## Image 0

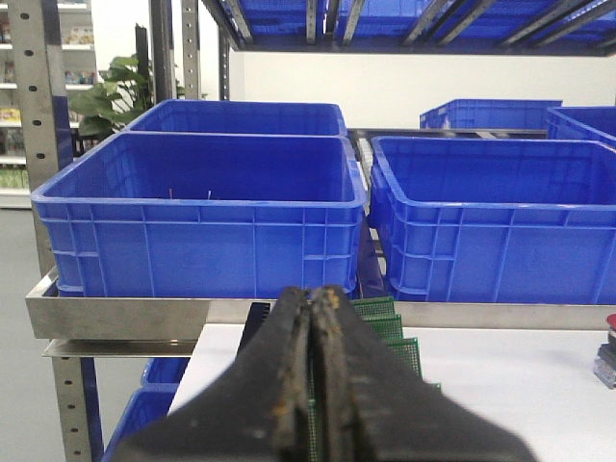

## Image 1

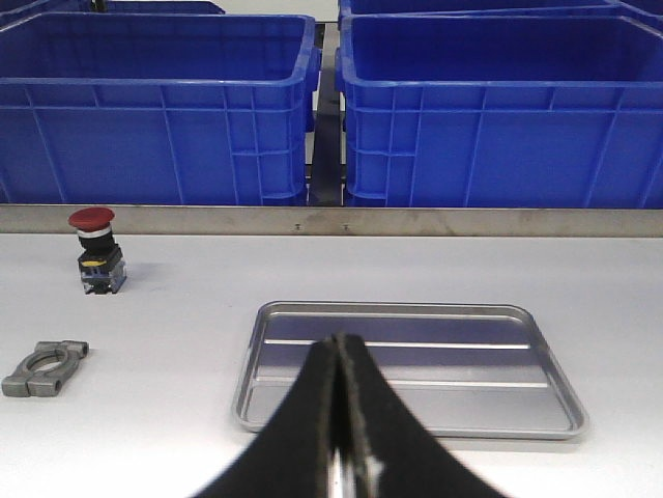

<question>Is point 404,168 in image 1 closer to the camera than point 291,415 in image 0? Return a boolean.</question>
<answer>False</answer>
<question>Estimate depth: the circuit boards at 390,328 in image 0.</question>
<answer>473 millimeters.</answer>
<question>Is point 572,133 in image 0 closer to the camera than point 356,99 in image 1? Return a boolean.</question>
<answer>False</answer>
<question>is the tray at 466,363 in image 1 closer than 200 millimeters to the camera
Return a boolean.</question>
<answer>False</answer>
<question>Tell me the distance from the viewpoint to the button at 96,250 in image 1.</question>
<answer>476 millimeters.</answer>
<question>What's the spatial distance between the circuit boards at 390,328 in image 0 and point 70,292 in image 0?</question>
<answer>441 millimeters.</answer>
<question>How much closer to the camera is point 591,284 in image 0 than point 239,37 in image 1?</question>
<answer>139 millimeters.</answer>
